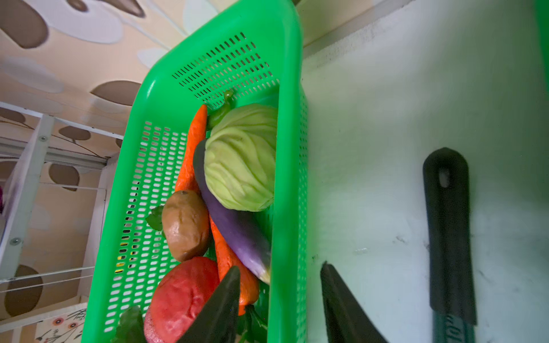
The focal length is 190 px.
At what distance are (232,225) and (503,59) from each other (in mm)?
247

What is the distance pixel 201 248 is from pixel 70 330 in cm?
44.5

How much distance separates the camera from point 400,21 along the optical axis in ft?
0.624

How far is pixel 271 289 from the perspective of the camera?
0.111m

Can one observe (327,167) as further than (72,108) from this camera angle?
No

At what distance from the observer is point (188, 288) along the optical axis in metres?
0.177

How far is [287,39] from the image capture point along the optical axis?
5.62 inches

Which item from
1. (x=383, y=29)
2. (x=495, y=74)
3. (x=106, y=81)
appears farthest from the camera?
(x=106, y=81)

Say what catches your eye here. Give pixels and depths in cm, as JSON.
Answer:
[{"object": "eggplant", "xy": [234, 231], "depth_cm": 17.4}, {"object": "pale green cabbage", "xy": [240, 157], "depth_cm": 14.9}]

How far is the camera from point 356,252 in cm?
17.1

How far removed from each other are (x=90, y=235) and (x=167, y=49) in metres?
0.572

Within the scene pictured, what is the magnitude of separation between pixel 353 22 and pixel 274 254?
248mm

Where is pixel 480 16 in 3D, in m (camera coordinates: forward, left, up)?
(0.155, -0.161, 0.115)

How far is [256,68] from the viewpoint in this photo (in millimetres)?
224

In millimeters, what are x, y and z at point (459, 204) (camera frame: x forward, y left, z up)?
(132, -122, -24)

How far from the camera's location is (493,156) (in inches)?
5.32

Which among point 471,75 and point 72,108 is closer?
point 471,75

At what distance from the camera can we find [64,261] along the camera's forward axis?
541mm
